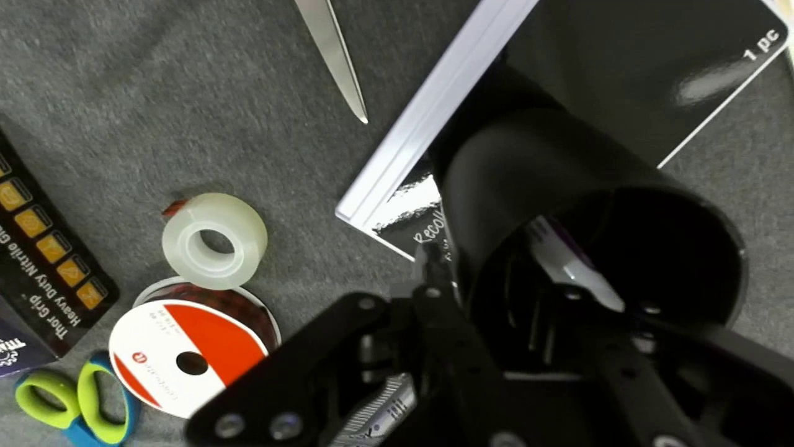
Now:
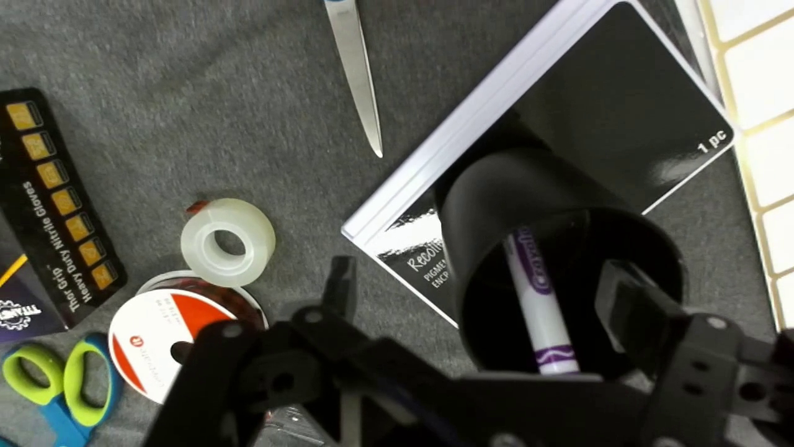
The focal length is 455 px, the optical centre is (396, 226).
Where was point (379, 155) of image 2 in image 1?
[365, 121]
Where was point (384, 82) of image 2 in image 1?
[357, 34]
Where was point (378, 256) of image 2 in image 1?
[380, 233]
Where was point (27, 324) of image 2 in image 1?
[15, 358]
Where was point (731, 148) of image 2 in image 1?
[784, 50]
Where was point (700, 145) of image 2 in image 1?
[746, 52]
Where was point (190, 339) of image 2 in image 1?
[194, 348]
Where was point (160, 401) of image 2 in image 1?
[183, 414]
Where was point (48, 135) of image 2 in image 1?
[0, 153]
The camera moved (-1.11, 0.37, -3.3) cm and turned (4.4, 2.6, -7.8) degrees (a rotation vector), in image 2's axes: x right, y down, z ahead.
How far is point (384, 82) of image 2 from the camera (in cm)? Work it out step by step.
Same point in image 1: (357, 34)
Lens distortion: small
Without the rotation = (357, 34) rotated by (-4.4, -2.6, 7.8) degrees = (361, 68)
Shift in x = 361 - 384 = -23 px
Pixels from centre = 361 - 396 = -35 px
Depth = (focal length * move right - pixels from centre * move ahead) / shift = (455 * (-1.11) - (-35) * (-3.3)) / (-23) = (-505.05 - 115.5) / (-23) = -620.55 / (-23) = 27.0 cm
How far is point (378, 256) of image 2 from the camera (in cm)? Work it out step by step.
Same point in image 1: (380, 233)
Lens distortion: small
Without the rotation = (380, 233) rotated by (-4.4, -2.6, 7.8) degrees = (356, 264)
Shift in x = 356 - 378 = -22 px
Pixels from centre = 356 - 396 = -40 px
Depth = (focal length * move right - pixels from centre * move ahead) / shift = (455 * (-1.11) - (-40) * (-3.3)) / (-22) = (-505.05 - 132) / (-22) = -637.05 / (-22) = 29.0 cm
